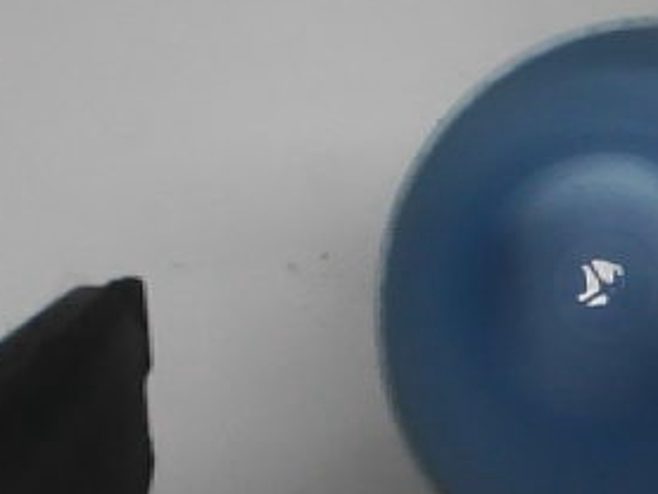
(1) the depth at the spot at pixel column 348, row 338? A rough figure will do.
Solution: I'd say 24cm.
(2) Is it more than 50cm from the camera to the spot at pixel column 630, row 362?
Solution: nope
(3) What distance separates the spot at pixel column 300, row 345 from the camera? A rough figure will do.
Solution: Depth: 24cm.
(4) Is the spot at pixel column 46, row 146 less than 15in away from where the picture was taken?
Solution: yep
